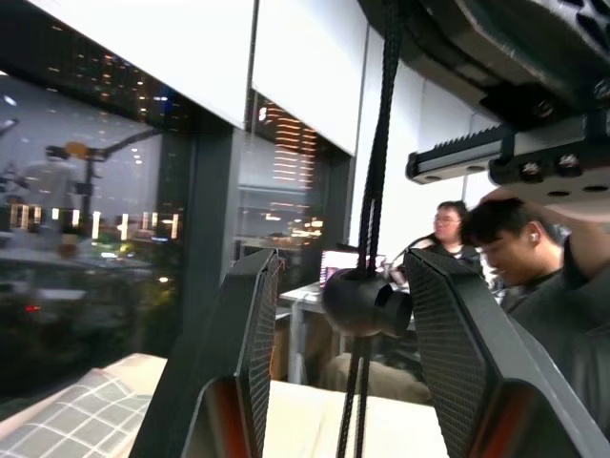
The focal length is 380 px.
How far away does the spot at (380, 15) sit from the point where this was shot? 86 millimeters.
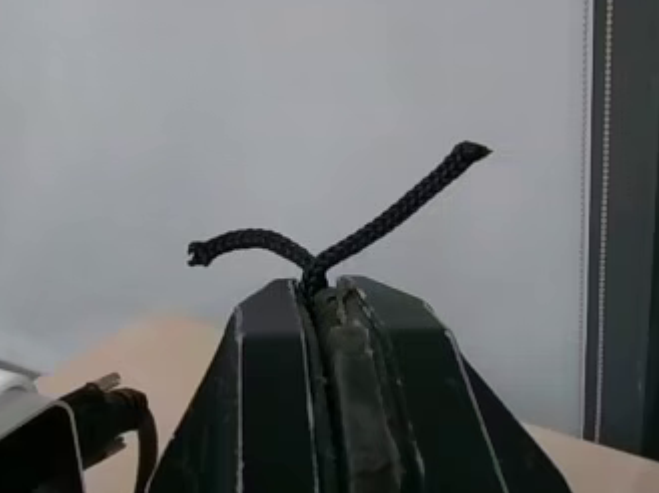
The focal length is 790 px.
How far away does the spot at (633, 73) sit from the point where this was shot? 612 millimeters.
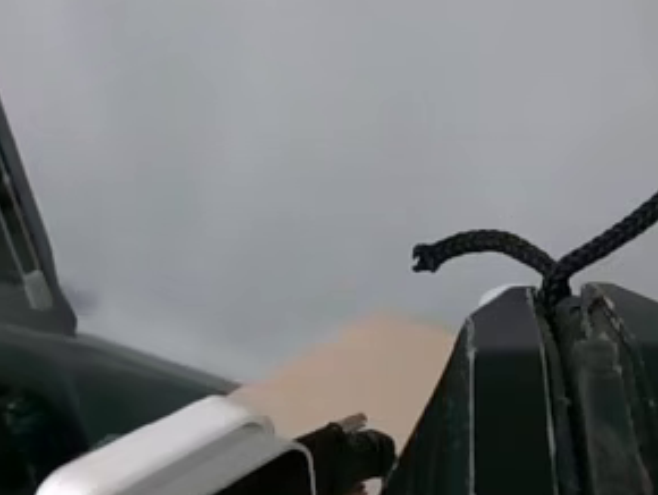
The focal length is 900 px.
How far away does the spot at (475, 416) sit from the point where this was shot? 68 millimeters.
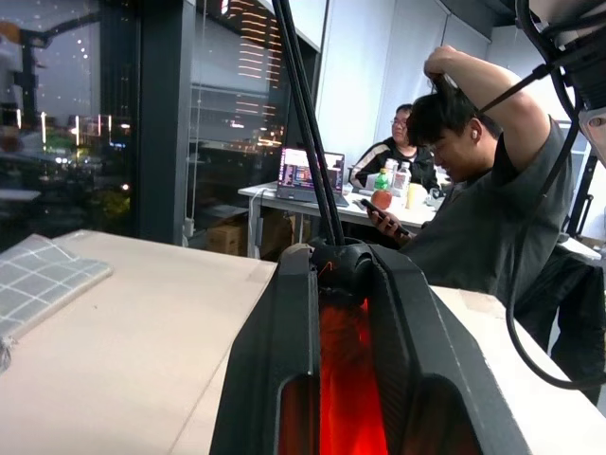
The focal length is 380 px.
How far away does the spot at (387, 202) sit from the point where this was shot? 1299 millimeters.
